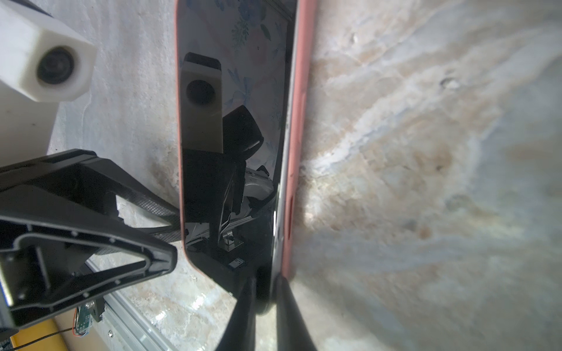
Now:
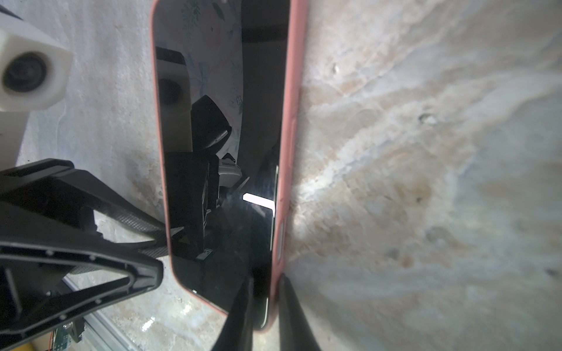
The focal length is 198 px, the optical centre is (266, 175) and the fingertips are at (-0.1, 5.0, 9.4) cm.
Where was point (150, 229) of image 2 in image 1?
[167, 214]
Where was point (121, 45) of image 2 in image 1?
[144, 31]
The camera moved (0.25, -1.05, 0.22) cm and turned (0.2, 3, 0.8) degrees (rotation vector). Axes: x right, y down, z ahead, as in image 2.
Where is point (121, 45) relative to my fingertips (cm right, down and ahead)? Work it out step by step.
Same point in image 1: (144, 31)
Lens distortion: small, but non-square pixels can throw off triangulation
Estimated depth ≈ 12.4 cm
Right of the camera ≈ -9.1 cm
Down from the camera ≈ -7.7 cm
From the fingertips = (right, down, depth) - fingertips = (-9.1, -7.7, 12.4) - (-0.1, 5.0, 9.4) = (-9.0, -12.7, 3.0) cm
Between the fingers? no
